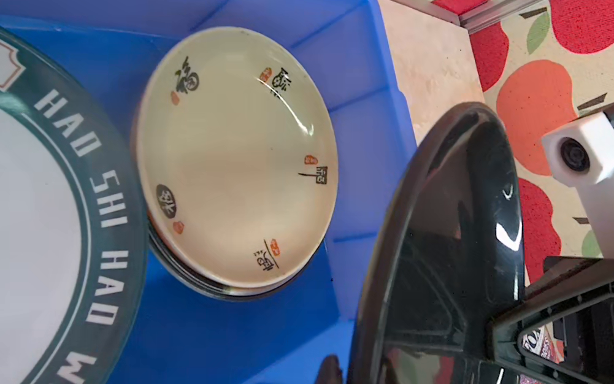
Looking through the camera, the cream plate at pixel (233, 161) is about 27 centimeters away.
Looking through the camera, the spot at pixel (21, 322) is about 19 centimeters away.
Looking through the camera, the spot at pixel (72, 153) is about 20 centimeters away.
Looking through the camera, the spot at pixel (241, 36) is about 27 centimeters away.
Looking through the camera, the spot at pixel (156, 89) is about 22 centimeters away.
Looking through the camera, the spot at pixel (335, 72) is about 31 centimeters away.
